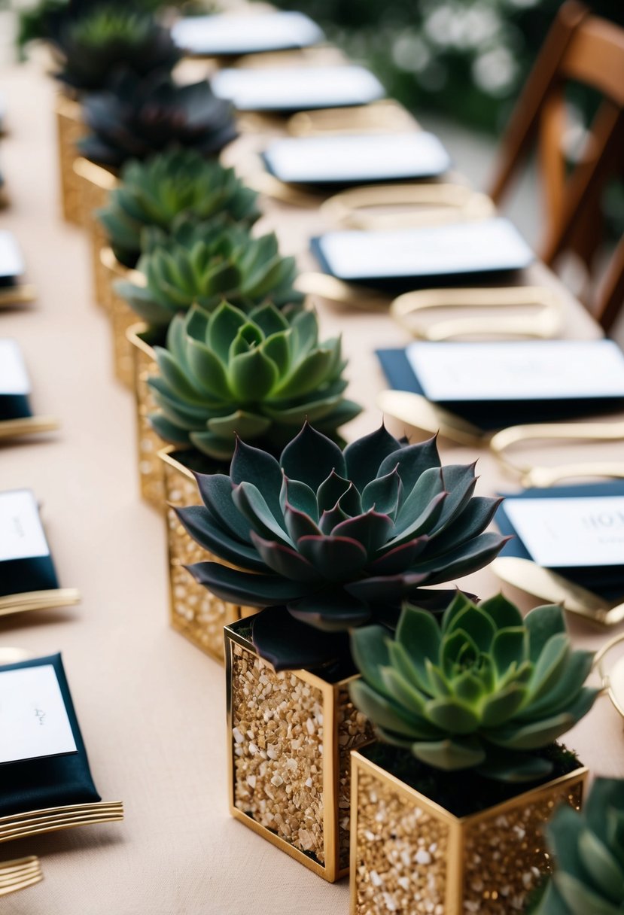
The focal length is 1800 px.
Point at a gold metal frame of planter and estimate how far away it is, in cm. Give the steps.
Location: (327, 767)
Opposite edges: (229, 626), (330, 882)
Apparent size = sqrt((330 - 229)^2 + (882 - 626)^2) = 275 px
Actual size: about 10.8 cm
Depth = focal length * actual size / apparent size = 1800 * 10.8 / 275 = 70.7 cm
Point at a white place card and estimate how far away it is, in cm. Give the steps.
Location: (424, 250)
Opposite edges: (322, 255), (527, 246)
Apparent size = sqrt((527 - 322)^2 + (255 - 246)^2) = 205 px
Actual size: about 14.5 cm
Depth = focal length * actual size / apparent size = 1800 * 14.5 / 205 = 127.3 cm
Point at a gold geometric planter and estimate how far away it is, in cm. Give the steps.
Location: (291, 756)
Opposite edges: (245, 621), (330, 880)
Apparent size = sqrt((330 - 245)^2 + (880 - 621)^2) = 273 px
Actual size: about 11.0 cm
Depth = focal length * actual size / apparent size = 1800 * 11.0 / 273 = 72.5 cm
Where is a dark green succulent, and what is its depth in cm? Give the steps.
Location: (338, 528)
Opposite edges: (192, 536), (491, 517)
Apparent size = sqrt((491 - 192)^2 + (536 - 517)^2) = 300 px
Actual size: about 12.1 cm
Depth = focal length * actual size / apparent size = 1800 * 12.1 / 300 = 72.6 cm
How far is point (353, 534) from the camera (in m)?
0.704
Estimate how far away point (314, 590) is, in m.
0.725
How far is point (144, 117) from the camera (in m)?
1.274
